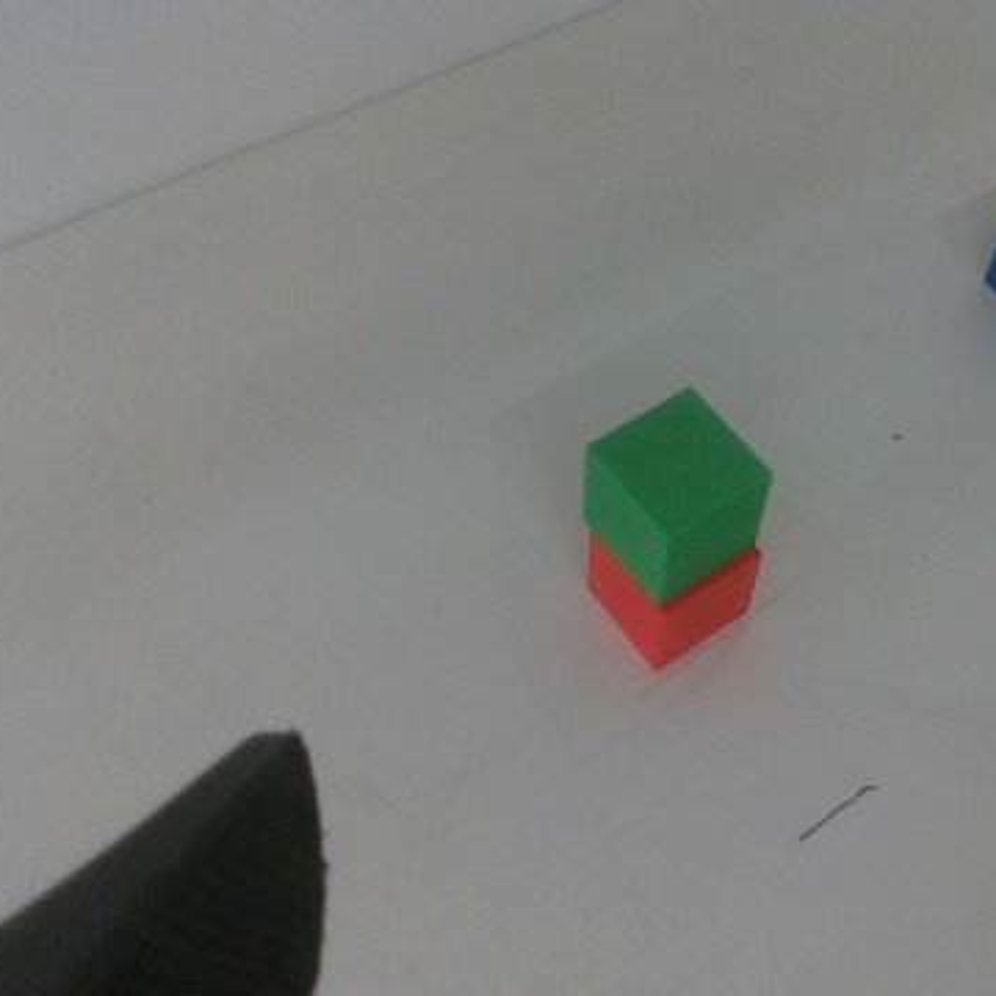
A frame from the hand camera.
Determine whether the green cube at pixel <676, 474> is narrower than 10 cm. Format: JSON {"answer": true}
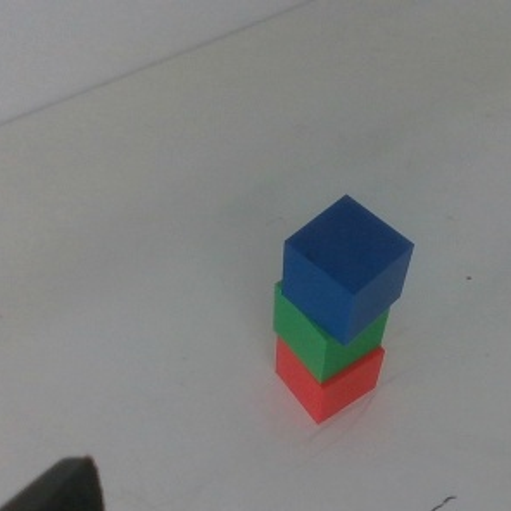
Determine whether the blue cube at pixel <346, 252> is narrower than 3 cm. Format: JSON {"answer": false}
